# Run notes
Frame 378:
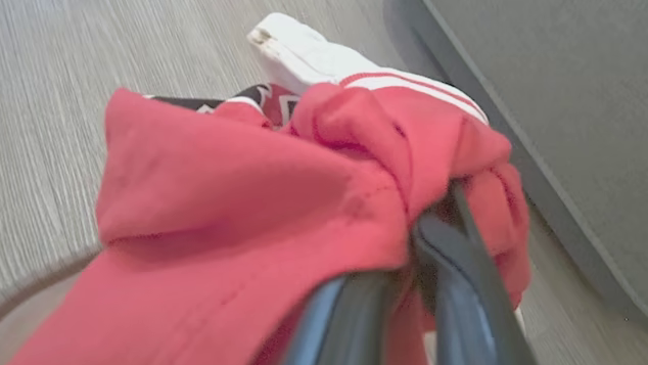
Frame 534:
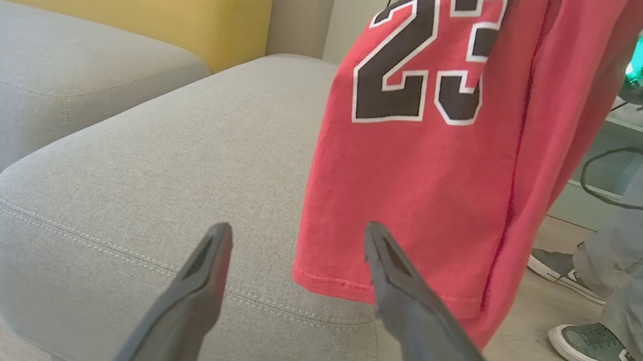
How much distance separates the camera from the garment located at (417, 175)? 19.8 centimeters
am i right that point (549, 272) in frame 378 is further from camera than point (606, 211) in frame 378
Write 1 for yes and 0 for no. 1
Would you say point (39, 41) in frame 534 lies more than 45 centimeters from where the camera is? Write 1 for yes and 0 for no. 1
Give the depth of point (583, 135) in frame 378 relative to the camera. 36.8 centimeters
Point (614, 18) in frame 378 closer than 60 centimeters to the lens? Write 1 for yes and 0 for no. 1
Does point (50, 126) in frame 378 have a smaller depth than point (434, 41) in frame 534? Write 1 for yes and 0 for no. 0
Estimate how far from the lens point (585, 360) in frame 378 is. 48.4 centimeters
